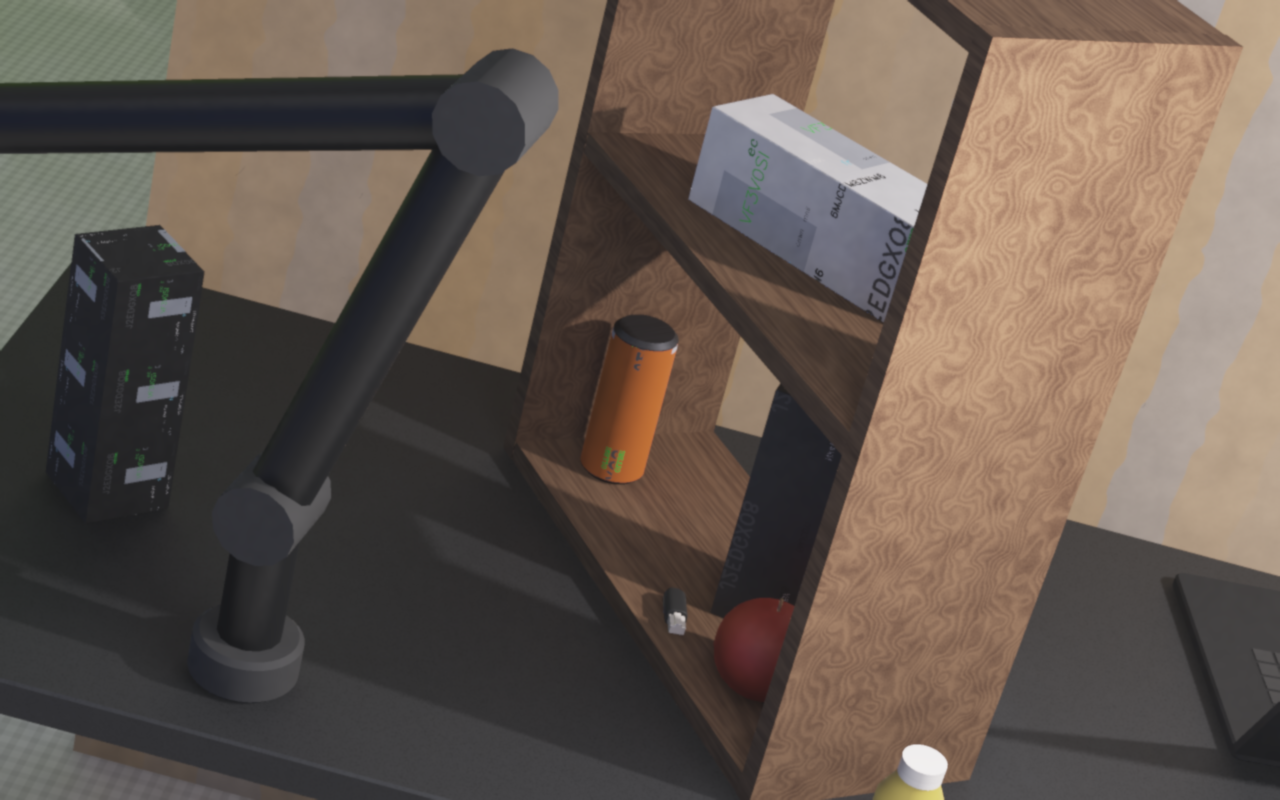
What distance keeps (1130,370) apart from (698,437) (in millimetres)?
505

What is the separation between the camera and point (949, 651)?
1685mm

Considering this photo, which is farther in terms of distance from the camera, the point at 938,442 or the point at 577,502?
the point at 577,502

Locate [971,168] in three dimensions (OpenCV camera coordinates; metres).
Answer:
(0.197, -0.138, 1.450)

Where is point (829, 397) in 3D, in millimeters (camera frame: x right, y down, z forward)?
(123, -2, 1587)

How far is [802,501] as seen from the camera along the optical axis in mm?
1783

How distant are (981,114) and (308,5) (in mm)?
1014

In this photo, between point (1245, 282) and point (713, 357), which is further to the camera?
point (1245, 282)

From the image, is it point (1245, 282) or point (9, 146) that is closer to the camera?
point (9, 146)

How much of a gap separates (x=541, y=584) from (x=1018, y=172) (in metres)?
0.572

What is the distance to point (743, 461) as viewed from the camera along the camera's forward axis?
6.859 ft

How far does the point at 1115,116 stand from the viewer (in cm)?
147.6

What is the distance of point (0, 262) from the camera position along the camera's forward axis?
3.637 m

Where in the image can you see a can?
(629, 399)

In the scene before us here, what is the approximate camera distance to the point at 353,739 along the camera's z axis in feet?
5.434

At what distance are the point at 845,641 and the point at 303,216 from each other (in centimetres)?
95.0

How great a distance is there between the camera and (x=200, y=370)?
2.019m

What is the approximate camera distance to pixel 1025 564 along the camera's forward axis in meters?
1.668
